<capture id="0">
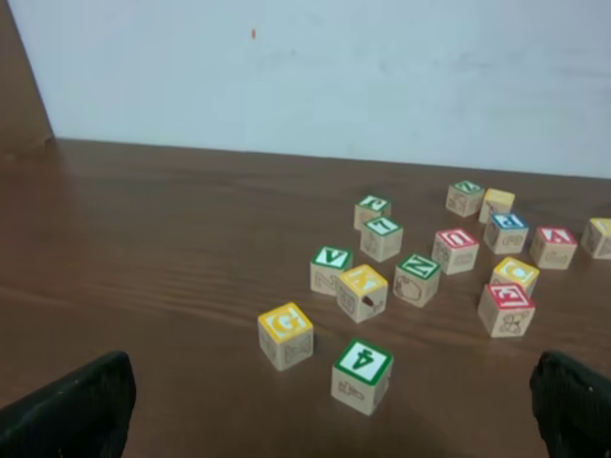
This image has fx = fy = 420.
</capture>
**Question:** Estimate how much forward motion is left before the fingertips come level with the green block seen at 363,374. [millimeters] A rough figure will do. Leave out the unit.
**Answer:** 120

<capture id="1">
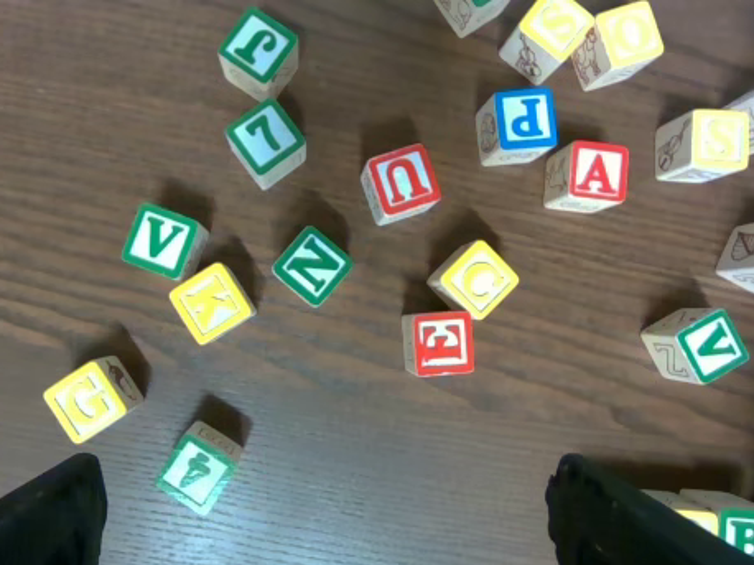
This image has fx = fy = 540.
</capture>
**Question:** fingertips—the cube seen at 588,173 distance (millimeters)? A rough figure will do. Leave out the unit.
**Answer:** 238

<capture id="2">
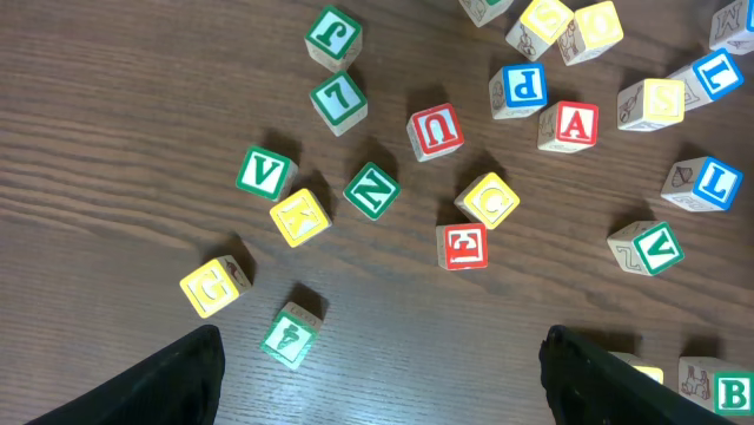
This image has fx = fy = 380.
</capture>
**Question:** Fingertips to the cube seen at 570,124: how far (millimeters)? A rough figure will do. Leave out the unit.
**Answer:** 240

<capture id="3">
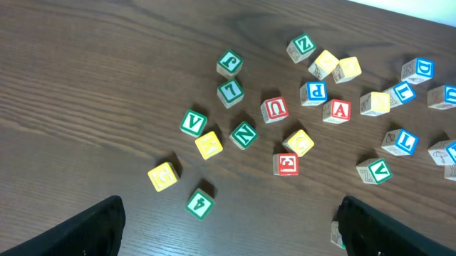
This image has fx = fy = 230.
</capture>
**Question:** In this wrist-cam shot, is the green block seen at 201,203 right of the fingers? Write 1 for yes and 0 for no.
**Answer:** 0

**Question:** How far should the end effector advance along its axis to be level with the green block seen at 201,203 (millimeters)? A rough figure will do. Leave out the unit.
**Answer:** 162

